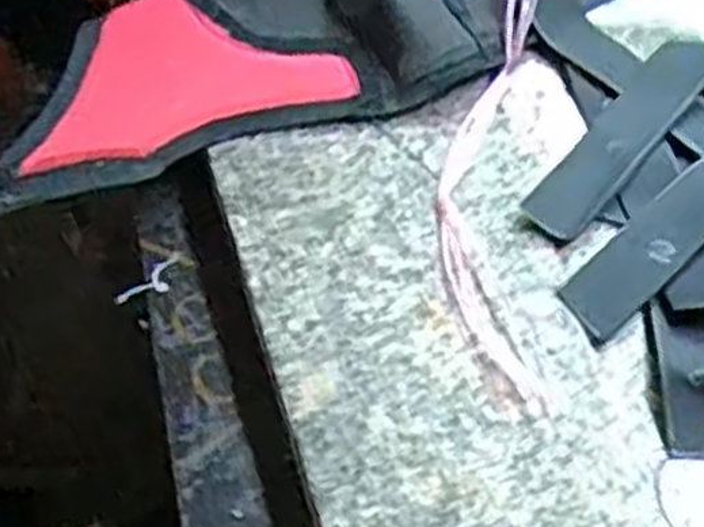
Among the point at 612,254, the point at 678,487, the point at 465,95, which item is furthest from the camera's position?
the point at 465,95

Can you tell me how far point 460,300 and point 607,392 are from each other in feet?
0.190

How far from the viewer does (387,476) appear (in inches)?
12.85

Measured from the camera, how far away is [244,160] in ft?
1.271

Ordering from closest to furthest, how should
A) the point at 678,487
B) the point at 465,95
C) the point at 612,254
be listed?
the point at 678,487, the point at 612,254, the point at 465,95

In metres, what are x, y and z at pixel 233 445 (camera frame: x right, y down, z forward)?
(-0.039, 0.061, 0.353)

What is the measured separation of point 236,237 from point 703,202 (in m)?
0.167

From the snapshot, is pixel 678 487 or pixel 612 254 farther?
pixel 612 254

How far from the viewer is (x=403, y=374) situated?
0.346 metres

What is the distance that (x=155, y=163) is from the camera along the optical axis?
38.9cm

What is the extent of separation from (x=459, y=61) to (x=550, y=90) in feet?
0.129

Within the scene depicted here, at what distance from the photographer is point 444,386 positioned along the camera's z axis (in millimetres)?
344

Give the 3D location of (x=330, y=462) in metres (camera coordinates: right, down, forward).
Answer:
(-0.007, 0.062, 0.329)

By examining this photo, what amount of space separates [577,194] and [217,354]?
14.2 centimetres

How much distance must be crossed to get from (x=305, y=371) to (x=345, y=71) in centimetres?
12.8

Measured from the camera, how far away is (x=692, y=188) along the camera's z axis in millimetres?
374

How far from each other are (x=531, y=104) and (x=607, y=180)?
4.9cm

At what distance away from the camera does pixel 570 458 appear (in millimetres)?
333

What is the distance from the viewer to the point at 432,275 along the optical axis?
365 millimetres

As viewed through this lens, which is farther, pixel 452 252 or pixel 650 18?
pixel 650 18

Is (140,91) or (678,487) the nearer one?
(678,487)

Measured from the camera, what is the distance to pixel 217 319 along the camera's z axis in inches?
14.69

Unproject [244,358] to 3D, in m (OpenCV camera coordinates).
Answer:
(-0.037, 0.033, 0.365)
